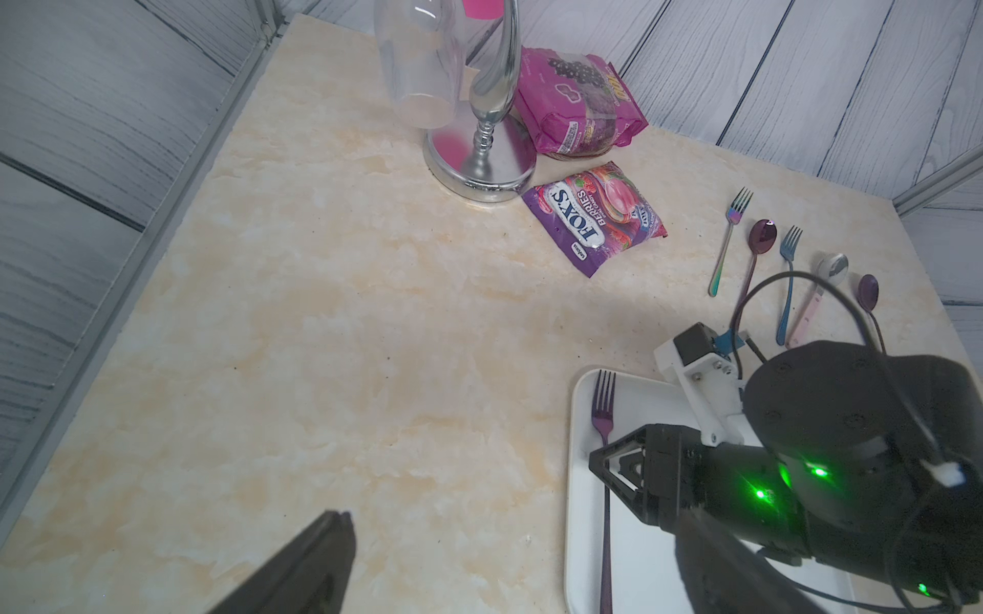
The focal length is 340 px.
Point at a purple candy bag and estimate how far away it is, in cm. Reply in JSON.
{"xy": [575, 103], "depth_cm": 41.8}
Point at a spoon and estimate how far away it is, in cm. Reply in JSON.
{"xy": [831, 267], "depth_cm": 51.8}
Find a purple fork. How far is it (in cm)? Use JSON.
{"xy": [602, 408], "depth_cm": 34.0}
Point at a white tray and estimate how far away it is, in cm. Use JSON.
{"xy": [650, 583], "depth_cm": 30.0}
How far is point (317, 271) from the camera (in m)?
0.335
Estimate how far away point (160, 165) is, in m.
0.368
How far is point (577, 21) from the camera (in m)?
0.492
